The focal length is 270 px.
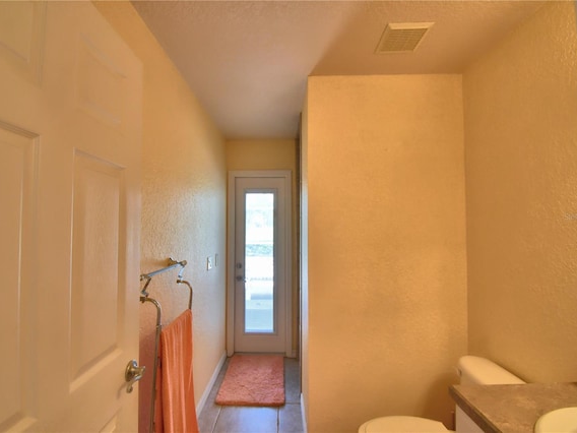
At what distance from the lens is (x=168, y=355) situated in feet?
4.06

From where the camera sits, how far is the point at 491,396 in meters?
0.95

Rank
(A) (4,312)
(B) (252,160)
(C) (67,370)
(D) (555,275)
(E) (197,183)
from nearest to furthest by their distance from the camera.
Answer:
(A) (4,312), (C) (67,370), (D) (555,275), (E) (197,183), (B) (252,160)

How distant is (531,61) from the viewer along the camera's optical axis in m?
1.27

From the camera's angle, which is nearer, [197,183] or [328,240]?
[328,240]

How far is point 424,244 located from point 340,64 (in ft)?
3.94

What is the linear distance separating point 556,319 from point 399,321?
72 centimetres

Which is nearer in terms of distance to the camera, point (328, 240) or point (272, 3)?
point (272, 3)

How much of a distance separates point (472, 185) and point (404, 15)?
1000 millimetres

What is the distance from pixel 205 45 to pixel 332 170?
998 millimetres

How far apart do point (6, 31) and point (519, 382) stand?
2058 millimetres

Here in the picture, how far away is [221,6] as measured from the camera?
1.19 metres

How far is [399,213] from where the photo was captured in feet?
5.70

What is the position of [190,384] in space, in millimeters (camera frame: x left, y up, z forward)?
(565, -964, 1540)

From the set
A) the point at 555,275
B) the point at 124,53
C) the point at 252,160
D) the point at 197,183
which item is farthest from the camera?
the point at 252,160

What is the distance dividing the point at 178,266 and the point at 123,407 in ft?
2.77

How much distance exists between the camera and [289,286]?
3.09 m

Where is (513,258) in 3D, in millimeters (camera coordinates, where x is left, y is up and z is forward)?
(-1076, -202, 1368)

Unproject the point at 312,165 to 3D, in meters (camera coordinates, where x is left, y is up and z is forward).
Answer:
(-0.15, 0.33, 1.74)

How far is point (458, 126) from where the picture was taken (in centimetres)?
175

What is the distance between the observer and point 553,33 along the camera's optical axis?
3.90ft

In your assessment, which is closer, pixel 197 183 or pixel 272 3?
pixel 272 3

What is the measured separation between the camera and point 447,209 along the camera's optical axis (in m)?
1.74
